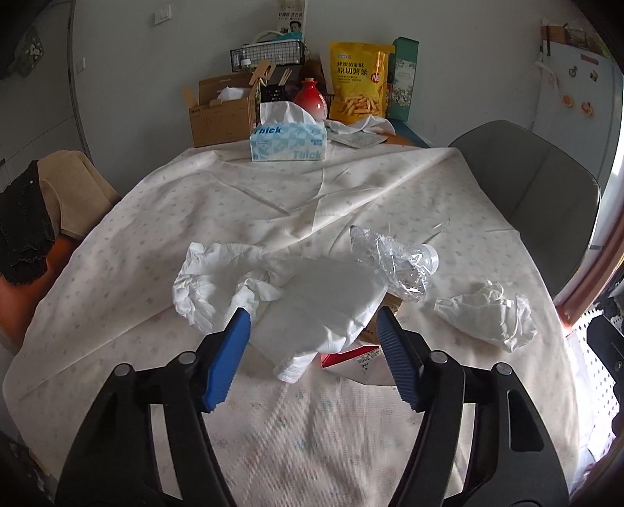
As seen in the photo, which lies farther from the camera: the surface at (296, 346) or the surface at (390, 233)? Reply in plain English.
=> Probably the surface at (390, 233).
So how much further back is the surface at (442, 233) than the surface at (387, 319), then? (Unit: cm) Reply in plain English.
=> The gap is 17.6 cm.
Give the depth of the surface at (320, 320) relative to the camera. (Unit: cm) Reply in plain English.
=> 15.4 cm, roughly.
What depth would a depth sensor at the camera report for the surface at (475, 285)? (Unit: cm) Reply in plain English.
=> The depth is 21.3 cm.
